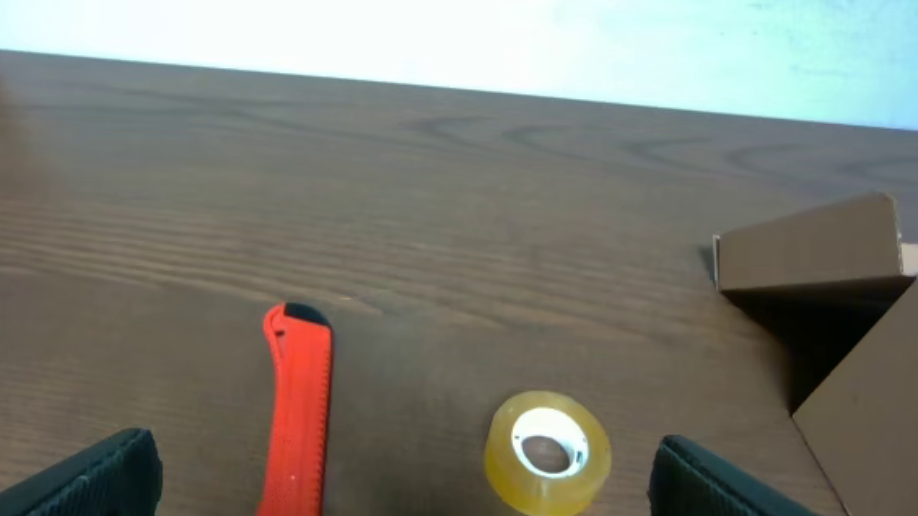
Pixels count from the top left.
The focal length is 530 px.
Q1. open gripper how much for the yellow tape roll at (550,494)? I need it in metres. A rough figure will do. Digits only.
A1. 0.05

